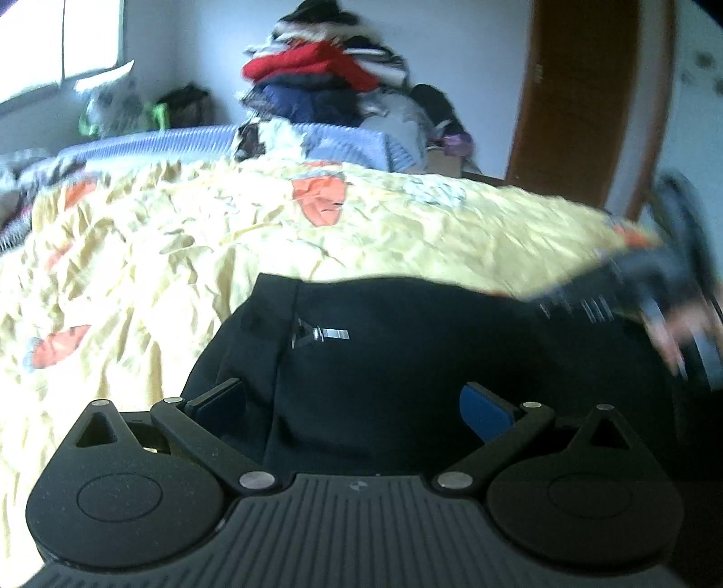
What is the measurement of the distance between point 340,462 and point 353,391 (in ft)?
0.162

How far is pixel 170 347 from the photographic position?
0.236 metres

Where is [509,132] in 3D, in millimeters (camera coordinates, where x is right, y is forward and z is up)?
(1066, 1996, 1222)

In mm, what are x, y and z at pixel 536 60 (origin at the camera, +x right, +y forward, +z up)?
(1193, 1584, 1638)

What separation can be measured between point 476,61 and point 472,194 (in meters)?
1.968

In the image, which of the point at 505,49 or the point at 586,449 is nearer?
the point at 586,449

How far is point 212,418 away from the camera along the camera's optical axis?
10.3cm

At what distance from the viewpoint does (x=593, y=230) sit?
1.511ft

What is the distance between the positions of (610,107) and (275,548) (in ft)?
9.234

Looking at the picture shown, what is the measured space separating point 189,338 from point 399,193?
0.373 m

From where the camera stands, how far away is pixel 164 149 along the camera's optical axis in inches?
30.72

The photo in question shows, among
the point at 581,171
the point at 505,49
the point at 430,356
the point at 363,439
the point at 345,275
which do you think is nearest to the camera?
the point at 363,439

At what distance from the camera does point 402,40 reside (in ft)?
5.622

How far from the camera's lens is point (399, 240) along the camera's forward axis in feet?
1.254

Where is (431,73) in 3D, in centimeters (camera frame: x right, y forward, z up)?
(48.6, 183.4, 155.0)

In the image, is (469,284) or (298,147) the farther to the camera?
(298,147)

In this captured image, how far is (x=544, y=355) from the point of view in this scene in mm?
247

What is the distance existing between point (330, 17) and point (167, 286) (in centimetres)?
192.6

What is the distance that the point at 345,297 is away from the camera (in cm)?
28.3

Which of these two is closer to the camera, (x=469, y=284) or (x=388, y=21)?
(x=469, y=284)

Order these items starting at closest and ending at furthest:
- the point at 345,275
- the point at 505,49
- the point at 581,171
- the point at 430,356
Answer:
the point at 430,356 < the point at 345,275 < the point at 505,49 < the point at 581,171

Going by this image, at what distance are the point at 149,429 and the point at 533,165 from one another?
259.6cm

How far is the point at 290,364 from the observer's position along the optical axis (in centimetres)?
22.2
